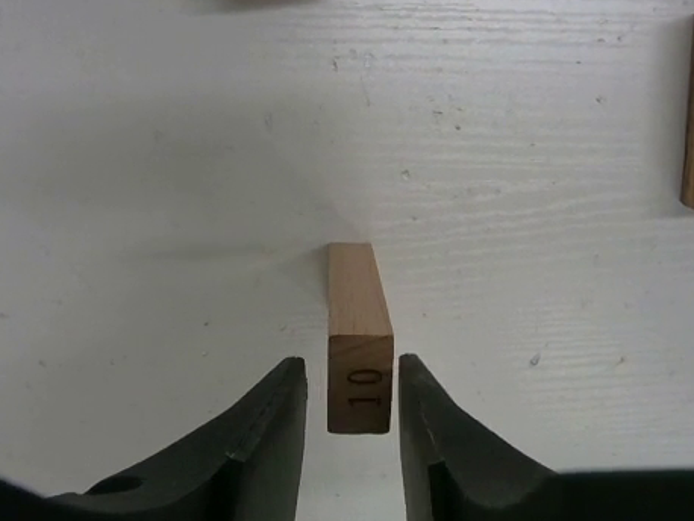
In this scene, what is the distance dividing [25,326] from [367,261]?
0.387 ft

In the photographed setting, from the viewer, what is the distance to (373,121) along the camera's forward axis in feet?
0.610

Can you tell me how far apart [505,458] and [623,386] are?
0.520 ft

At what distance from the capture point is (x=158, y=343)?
8.08 inches

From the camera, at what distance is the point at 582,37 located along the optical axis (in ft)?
0.591

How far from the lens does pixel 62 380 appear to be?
8.20 inches

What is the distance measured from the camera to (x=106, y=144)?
18.6cm

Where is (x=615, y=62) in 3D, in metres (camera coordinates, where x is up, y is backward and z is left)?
(0.061, -0.182, -0.083)

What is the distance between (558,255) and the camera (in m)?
0.200

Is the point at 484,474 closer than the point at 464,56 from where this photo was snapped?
Yes

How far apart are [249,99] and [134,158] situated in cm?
4.0

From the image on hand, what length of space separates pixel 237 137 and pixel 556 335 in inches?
5.01

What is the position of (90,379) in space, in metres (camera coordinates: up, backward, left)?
(-0.041, -0.208, 0.089)

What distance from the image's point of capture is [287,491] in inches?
4.41

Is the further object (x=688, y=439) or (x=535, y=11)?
(x=688, y=439)

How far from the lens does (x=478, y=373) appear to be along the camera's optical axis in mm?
212

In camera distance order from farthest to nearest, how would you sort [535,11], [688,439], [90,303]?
[688,439] → [90,303] → [535,11]

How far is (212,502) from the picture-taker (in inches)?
2.58

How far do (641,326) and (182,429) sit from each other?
0.169 metres

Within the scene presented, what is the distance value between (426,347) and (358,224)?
0.165ft

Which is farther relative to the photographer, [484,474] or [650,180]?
[650,180]

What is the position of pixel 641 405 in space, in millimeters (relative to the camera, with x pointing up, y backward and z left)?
(-54, -218, -111)

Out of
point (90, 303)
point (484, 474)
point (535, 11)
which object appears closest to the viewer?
point (484, 474)
